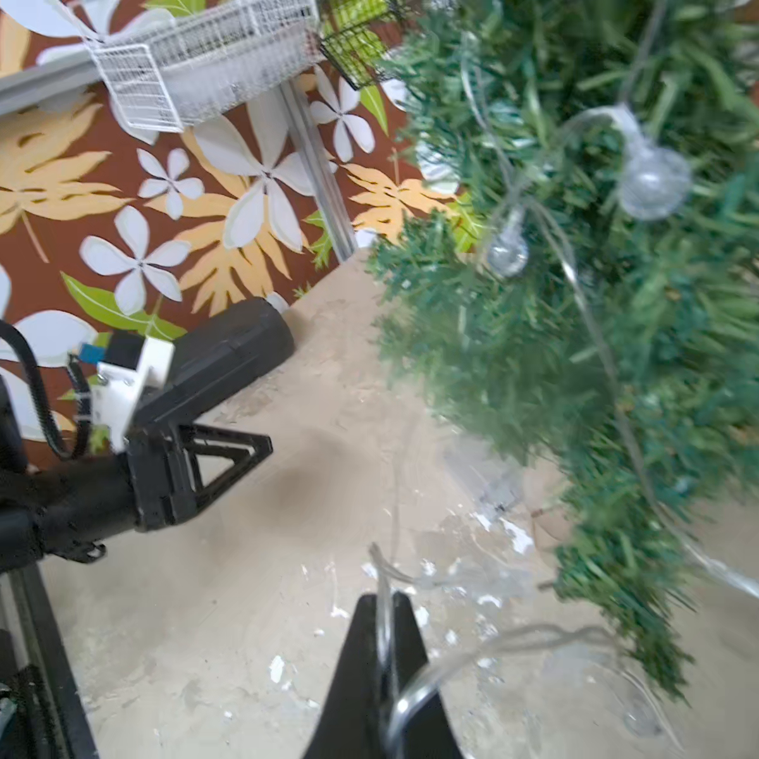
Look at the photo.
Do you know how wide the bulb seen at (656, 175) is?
1.8 centimetres.
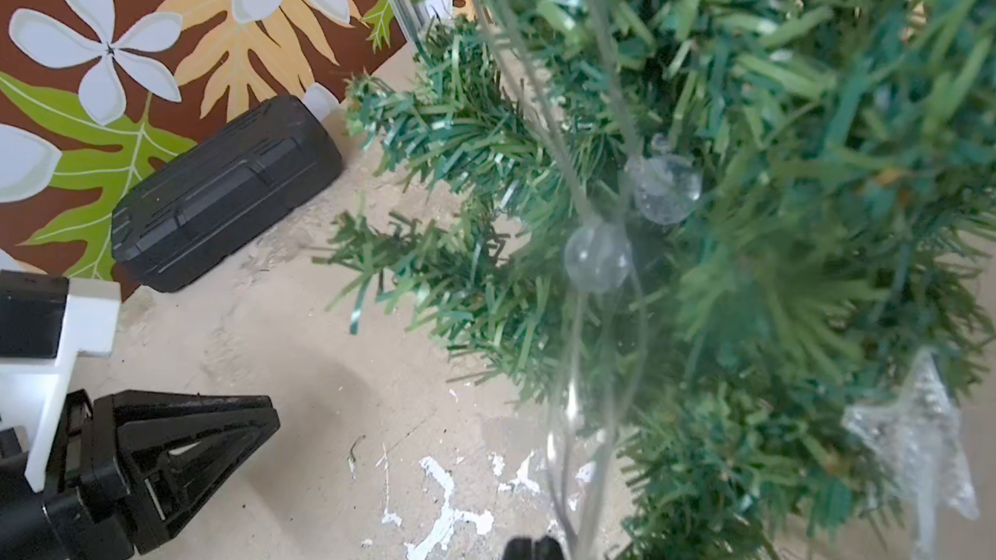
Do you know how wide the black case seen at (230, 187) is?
12.9 centimetres.
